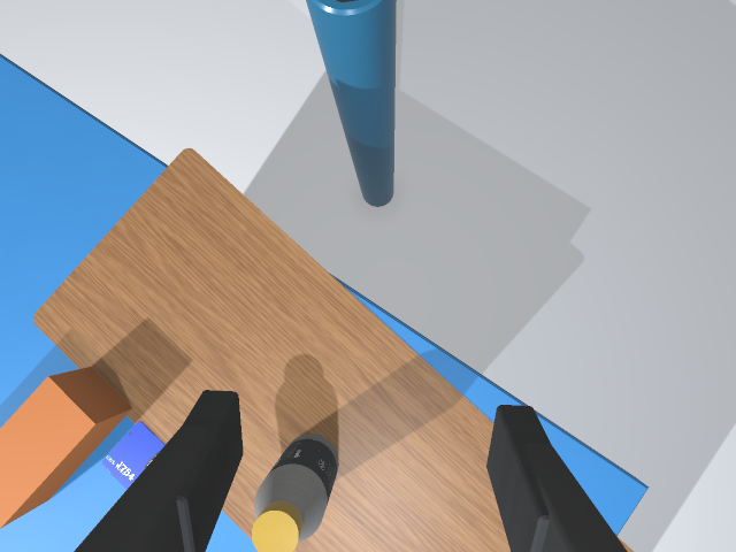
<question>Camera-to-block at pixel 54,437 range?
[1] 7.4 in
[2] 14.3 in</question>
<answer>[2] 14.3 in</answer>
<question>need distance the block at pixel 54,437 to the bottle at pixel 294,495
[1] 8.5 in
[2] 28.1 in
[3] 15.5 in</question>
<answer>[1] 8.5 in</answer>
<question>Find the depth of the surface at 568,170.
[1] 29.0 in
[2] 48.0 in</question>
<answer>[2] 48.0 in</answer>
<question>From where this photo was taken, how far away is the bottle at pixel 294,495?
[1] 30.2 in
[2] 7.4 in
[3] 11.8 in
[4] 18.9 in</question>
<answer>[3] 11.8 in</answer>
